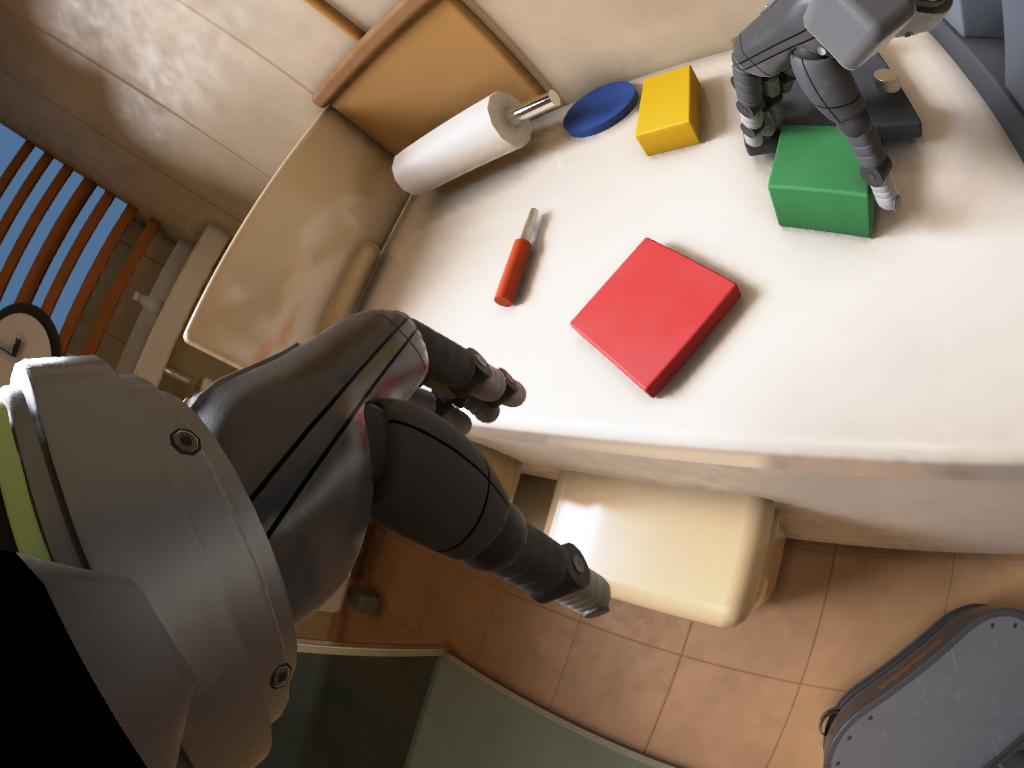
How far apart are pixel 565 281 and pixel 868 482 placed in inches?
11.26

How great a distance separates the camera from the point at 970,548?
1.379ft

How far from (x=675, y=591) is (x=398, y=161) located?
0.612 m

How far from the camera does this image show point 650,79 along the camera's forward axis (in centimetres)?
31.9

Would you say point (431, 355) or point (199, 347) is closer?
point (431, 355)

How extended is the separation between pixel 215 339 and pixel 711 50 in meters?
0.634

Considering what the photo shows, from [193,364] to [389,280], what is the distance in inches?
46.82

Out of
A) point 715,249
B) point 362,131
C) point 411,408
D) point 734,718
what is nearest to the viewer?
point 411,408

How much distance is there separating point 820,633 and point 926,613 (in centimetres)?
25.2

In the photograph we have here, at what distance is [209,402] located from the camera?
0.056m

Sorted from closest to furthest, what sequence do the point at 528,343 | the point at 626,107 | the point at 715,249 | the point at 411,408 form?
the point at 411,408
the point at 715,249
the point at 528,343
the point at 626,107

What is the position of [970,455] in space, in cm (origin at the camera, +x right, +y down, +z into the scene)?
(20.1, 3.1, 11.0)

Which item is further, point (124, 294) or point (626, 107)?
point (124, 294)

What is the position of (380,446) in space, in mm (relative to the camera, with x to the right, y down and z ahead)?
(-24, 11, 74)

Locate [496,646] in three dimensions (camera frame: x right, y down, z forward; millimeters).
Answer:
(-47, 798, 1143)

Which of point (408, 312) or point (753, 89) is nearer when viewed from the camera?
point (753, 89)

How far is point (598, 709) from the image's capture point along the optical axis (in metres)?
0.872

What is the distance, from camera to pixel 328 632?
1578 millimetres

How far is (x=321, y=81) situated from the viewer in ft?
1.540

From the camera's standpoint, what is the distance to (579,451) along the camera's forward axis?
1.368 feet

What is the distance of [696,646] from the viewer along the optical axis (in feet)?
2.664

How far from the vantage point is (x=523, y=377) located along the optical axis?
0.304 m

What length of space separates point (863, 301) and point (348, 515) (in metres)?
0.240
